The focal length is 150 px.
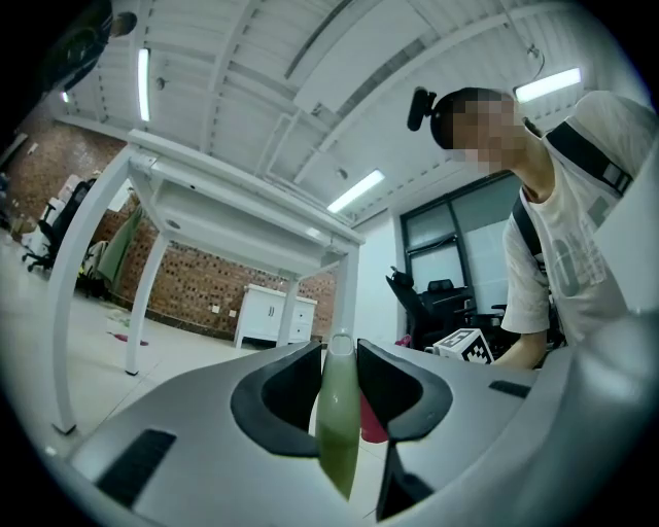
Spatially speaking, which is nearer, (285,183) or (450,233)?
(450,233)

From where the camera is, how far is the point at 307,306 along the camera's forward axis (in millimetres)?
2202

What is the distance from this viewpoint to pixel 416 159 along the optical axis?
203.2 centimetres

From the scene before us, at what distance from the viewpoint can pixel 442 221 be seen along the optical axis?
227.1 centimetres

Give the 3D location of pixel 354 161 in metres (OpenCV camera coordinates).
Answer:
(0.299, -1.675, 2.250)

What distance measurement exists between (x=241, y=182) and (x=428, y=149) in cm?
270.4

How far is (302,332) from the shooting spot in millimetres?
2047

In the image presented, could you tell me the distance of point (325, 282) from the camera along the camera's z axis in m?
3.082

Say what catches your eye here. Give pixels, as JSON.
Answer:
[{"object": "toilet brush", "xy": [337, 418]}]

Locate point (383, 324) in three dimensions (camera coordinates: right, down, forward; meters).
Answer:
(0.706, 0.906, 2.191)

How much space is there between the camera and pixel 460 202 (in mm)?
2064

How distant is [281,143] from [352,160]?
111.8cm

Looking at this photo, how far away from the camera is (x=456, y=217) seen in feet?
6.802

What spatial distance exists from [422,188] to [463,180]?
712 millimetres

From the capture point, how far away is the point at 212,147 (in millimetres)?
1944

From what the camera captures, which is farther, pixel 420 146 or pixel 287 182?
pixel 287 182

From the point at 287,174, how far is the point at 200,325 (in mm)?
2789

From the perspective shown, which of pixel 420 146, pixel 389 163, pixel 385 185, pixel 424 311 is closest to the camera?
pixel 424 311
